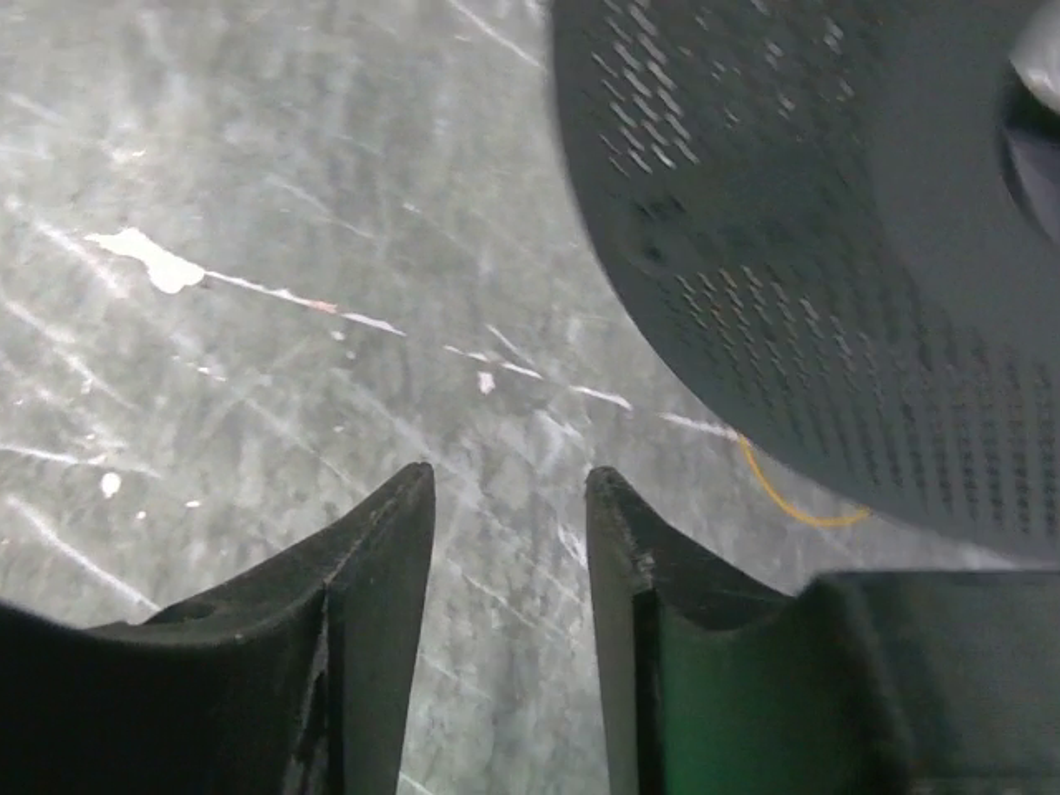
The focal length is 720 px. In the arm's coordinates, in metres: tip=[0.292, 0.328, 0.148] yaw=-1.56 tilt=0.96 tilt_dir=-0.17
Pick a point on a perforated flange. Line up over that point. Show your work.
Perforated flange: at (883, 282)
Spot straight below the gripper: (439, 464)
Error right in the picture ≈ 0.054 m
Error up in the picture ≈ 0.035 m
Picture right, in the arm's axes = (cos(yaw), sin(yaw)) = (cos(-1.56), sin(-1.56)) = (0.011, -1.000)
Picture up, in the arm's axes = (-sin(yaw), cos(yaw)) = (1.000, 0.011)
Move = error right × picture right + error up × picture up = 0.054 × (0.011, -1.000) + 0.035 × (1.000, 0.011) = (0.036, -0.054) m
Goal = tip + move = (0.292, 0.328) + (0.036, -0.054) = (0.328, 0.274) m
Length of the move = √(0.036² + (-0.054)²) = 0.065 m
Lined up to begin with (within 0.02 m)? 0.065 ≥ 0.02, so no
